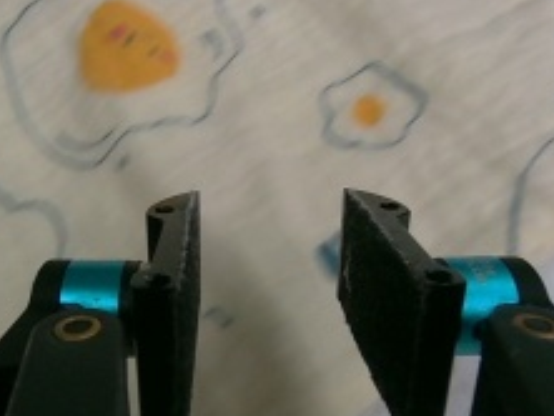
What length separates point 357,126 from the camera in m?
0.164

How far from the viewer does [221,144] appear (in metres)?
0.158

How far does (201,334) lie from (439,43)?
0.387 feet

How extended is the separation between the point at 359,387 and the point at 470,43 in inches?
4.48

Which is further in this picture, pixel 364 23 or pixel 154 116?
pixel 364 23

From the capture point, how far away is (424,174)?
0.160m

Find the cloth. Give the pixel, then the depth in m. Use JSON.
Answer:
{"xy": [61, 106], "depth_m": 0.158}

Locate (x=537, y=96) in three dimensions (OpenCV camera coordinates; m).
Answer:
(0.078, -0.034, 0.175)

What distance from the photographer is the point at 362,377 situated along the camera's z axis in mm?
135

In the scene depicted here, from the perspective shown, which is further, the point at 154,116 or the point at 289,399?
the point at 154,116

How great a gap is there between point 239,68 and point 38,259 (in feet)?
0.270

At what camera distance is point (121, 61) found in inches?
6.55

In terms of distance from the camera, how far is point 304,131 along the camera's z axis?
162mm

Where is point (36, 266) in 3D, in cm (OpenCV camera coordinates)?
(-6.3, 1.5, 13.7)

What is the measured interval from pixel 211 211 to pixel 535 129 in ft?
0.323

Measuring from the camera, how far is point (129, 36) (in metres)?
0.171

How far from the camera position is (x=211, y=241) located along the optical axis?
0.145 m

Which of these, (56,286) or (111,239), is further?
(111,239)
